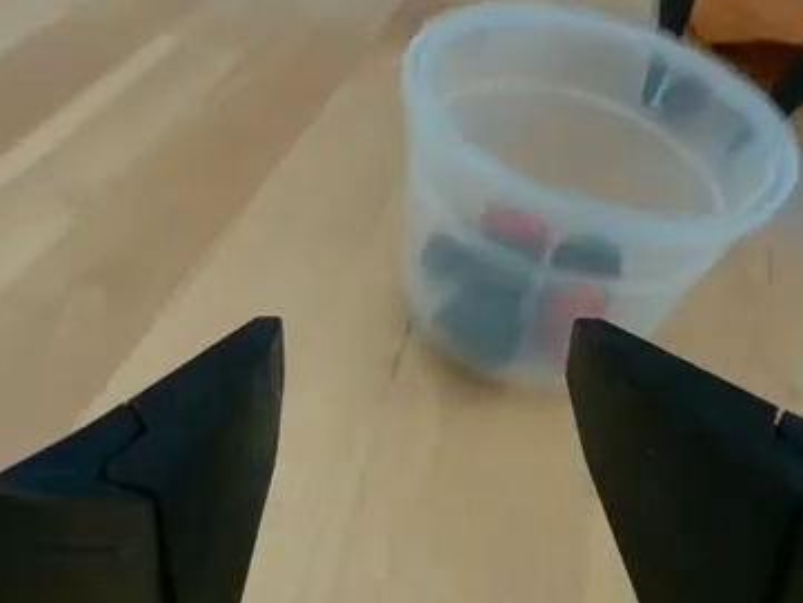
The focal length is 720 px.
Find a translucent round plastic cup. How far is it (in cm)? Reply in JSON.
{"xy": [606, 152], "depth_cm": 25.6}
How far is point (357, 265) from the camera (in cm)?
26.9
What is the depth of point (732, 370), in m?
0.258
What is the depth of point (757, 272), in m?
0.302
